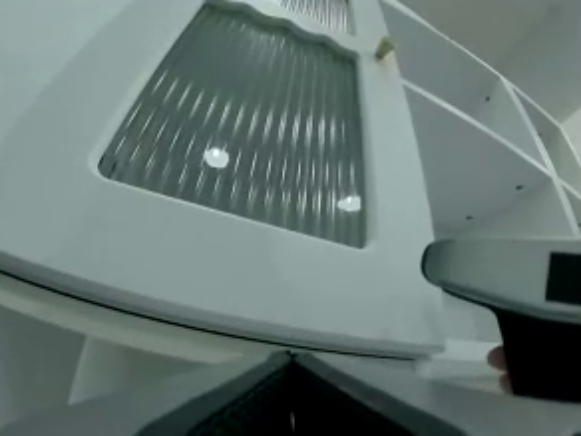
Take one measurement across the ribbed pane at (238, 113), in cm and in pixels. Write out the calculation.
True span ~ 17.0 cm
Edges: (146, 87), (360, 148)
Apparent span = sqrt((360 - 146)**2 + (148 - 87)**2) = 223 px
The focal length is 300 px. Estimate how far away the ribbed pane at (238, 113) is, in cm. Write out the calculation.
Distance = focal length * true span / apparent span = 300 * 17.0 / 223 = 22.9 cm
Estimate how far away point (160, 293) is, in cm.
12.9
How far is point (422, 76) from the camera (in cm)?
64.1
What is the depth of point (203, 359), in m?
0.138
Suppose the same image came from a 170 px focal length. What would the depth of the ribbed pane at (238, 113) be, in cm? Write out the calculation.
Distance = focal length * true span / apparent span = 170 * 17.0 / 223 = 13.0 cm
